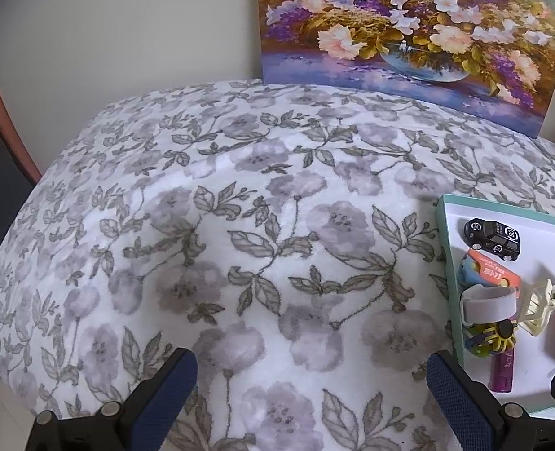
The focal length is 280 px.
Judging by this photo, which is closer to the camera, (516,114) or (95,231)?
(95,231)

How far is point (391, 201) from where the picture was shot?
29.6 centimetres

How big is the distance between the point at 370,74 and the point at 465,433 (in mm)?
541

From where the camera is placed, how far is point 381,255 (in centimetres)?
25.6

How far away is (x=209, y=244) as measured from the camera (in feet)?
0.949

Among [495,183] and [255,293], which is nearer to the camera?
[255,293]

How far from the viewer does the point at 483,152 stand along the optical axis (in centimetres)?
34.1

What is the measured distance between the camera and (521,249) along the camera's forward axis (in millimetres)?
234

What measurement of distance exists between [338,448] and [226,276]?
0.610 ft

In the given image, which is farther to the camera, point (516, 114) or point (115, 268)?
point (516, 114)

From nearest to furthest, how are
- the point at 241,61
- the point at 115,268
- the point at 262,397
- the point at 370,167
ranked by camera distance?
the point at 262,397
the point at 115,268
the point at 370,167
the point at 241,61

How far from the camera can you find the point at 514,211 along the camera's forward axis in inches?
9.55

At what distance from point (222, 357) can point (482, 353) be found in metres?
0.231

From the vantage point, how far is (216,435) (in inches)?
6.80

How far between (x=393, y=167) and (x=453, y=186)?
0.082 metres

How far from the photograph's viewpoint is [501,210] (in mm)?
249

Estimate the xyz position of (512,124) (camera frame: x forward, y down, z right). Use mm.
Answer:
(381, -233, 456)

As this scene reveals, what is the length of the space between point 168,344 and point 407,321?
0.222m

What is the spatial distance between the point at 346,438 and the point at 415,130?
1.376ft

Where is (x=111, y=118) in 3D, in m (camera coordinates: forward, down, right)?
(0.572, -0.285, -0.421)

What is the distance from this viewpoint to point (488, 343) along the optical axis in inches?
6.26

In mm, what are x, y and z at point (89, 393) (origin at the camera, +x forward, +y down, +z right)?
(199, 160, -206)

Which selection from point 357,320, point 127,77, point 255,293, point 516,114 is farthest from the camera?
point 127,77
